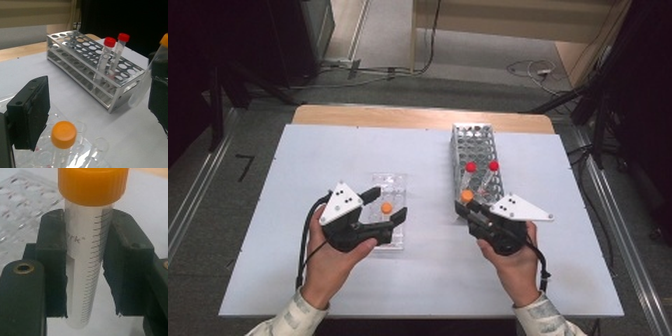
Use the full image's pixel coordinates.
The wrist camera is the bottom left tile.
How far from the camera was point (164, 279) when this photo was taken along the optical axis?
0.069m

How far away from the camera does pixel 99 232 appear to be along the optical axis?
0.260ft

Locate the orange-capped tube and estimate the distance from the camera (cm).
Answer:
[87, 233], 7.8 cm

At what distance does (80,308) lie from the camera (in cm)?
12.0

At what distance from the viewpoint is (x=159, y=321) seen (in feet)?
0.254

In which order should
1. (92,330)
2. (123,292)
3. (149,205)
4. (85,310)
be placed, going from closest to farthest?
(123,292) → (85,310) → (92,330) → (149,205)

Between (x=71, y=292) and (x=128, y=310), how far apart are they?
0.097 ft

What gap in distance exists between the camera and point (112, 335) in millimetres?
226

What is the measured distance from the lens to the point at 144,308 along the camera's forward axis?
3.35 inches

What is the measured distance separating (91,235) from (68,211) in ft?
0.036

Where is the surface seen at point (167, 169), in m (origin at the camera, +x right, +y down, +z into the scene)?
(0.161, -0.160, 0.478)

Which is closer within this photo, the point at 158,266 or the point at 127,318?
the point at 158,266

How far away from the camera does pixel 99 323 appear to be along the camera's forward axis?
0.232 m

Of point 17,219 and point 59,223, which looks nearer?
point 59,223

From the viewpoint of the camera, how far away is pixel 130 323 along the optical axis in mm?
233

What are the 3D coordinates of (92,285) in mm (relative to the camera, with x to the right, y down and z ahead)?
(3, 14, 106)

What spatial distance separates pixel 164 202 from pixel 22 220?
22.8cm
